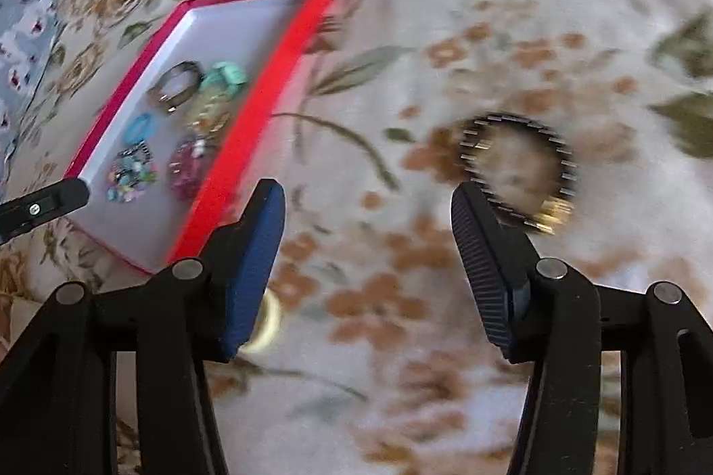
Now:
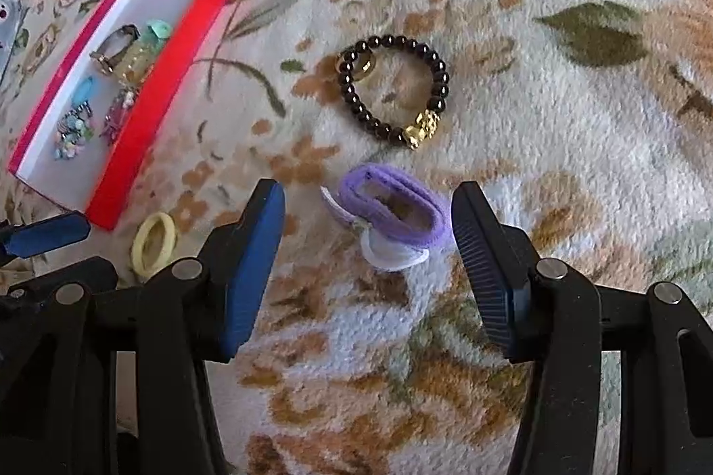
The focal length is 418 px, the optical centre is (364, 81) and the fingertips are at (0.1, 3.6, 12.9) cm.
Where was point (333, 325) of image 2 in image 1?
[470, 404]
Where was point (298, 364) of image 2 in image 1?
[431, 441]
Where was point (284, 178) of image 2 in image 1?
[409, 261]
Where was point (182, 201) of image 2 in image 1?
[282, 274]
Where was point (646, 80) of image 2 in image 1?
out of view
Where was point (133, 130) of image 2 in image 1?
[213, 186]
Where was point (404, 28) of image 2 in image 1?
[519, 105]
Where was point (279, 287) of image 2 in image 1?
[411, 371]
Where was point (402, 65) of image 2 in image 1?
[522, 146]
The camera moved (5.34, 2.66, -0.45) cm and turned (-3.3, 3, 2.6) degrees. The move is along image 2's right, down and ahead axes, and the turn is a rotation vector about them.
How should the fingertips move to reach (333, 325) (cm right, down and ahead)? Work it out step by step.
Same point in image 1: (470, 404)
Lens distortion: too large to triangulate
Depth ≈ 13.9 cm
Right of the camera ≈ -1.2 cm
Down from the camera ≈ 9.2 cm
From the fingertips = (right, down, depth) - fingertips = (-1.2, 9.2, 13.9) - (0.1, 3.6, 12.9) = (-1.3, 5.6, 1.0) cm
Between the fingers? no
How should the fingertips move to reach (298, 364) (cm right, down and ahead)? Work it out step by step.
Same point in image 1: (431, 441)
Lens distortion: too large to triangulate
Depth ≈ 13.5 cm
Right of the camera ≈ -2.6 cm
Down from the camera ≈ 11.1 cm
From the fingertips = (right, down, depth) - fingertips = (-2.6, 11.1, 13.5) - (0.1, 3.6, 12.9) = (-2.7, 7.5, 0.6) cm
Between the fingers? no
